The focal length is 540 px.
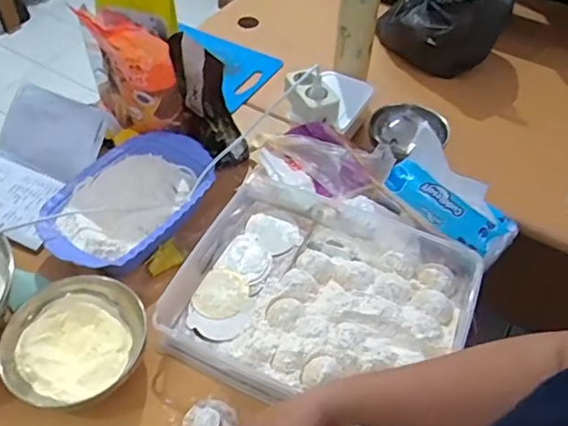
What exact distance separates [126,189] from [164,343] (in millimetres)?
248

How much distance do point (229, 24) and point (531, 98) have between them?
2.156 ft

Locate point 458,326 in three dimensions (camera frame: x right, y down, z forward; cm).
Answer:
(22.5, 14.7, 69.4)

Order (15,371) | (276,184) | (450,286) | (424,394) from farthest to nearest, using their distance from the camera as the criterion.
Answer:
(276,184)
(450,286)
(15,371)
(424,394)

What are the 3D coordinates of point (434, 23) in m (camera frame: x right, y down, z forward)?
(0.284, -0.357, 1.028)

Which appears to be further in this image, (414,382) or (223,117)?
(223,117)

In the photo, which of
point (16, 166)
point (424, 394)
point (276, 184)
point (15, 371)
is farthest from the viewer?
point (16, 166)

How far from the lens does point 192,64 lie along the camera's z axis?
82.8 centimetres

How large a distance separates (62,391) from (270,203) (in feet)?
1.258

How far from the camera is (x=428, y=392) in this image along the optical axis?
46.1 cm

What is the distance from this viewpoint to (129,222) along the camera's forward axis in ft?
2.528

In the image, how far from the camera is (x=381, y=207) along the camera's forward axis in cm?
81.3

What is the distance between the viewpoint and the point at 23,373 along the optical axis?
0.635 meters

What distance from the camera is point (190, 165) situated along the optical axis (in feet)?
2.815

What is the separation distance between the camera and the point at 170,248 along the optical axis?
0.788 metres

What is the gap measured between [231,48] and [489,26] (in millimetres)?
509

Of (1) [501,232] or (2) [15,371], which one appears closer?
(2) [15,371]

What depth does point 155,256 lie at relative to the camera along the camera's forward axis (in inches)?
30.75

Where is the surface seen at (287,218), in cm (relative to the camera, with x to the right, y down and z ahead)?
(0.4, 0.8, 79.5)

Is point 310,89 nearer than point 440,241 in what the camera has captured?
No

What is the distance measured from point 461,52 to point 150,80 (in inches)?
24.99

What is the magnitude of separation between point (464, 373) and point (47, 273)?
0.573 meters

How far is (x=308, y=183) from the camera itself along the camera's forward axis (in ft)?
2.664
